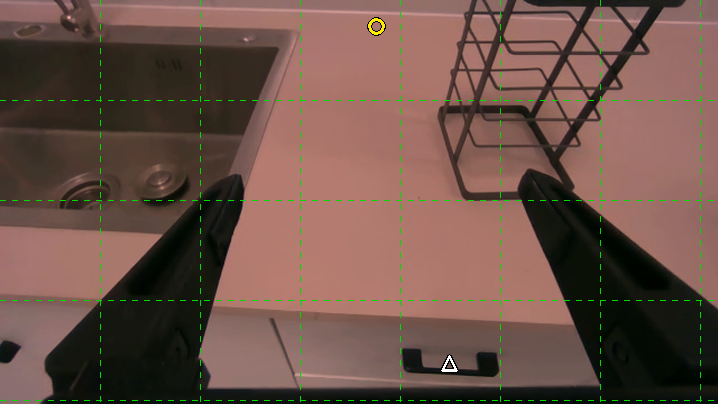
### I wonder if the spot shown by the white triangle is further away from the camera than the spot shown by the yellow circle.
No

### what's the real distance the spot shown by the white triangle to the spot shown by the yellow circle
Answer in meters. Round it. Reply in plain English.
The straight-line distance between the spot shown by the white triangle and the spot shown by the yellow circle is 0.51 m.

